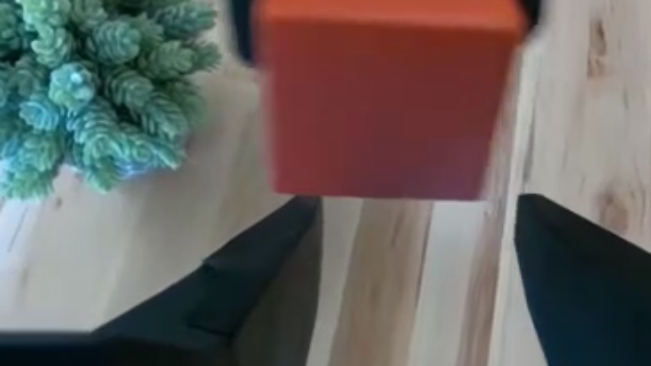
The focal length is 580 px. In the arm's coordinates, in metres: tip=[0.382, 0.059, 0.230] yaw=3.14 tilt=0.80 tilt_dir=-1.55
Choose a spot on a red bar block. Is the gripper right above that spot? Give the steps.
Red bar block: at (392, 25)
Going straight down, the gripper lands at: (430, 223)
Offset right in the picture ≈ -0.007 m
Offset up in the picture ≈ 0.009 m
Picture right, in the arm's axes = (cos(yaw), sin(yaw)) = (cos(3.14), sin(3.14)) = (-1.000, 0.002)
Picture up, in the arm's axes = (-sin(yaw), cos(yaw)) = (-0.002, -1.000)
Move = offset right · picture right + offset up · picture up = -0.007 · (-1.000, 0.002) + 0.009 · (-0.002, -1.000) = (0.007, -0.009) m
Goal = tip + move = (0.382, 0.059) + (0.007, -0.009) = (0.389, 0.050) m
Distance to move = √(0.007² + (-0.009)²) = 0.011 m
Lined up (within 0.02 m)? 0.011 < 0.02, so yes
